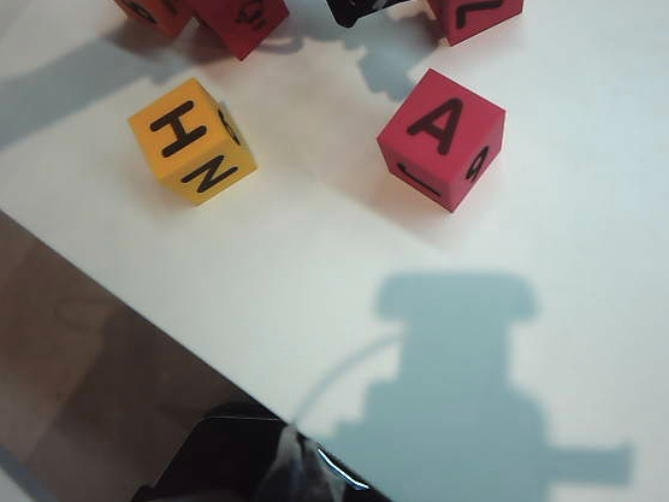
The depth of the point at (564, 272) is 31.0 centimeters.
The direct distance between the J-faced block at (442, 139) and the point at (403, 55) works out to 10.3 centimeters.
Depth comparison of the J-faced block at (442, 139) and the point at (403, 55): the farther is the point at (403, 55).
The camera sees the point at (9, 177) at a depth of 42.3 centimeters.
The range from the camera to the point at (78, 261) is 39.1 centimeters.
The point at (345, 98) has a depth from the camera of 37.0 centimeters.
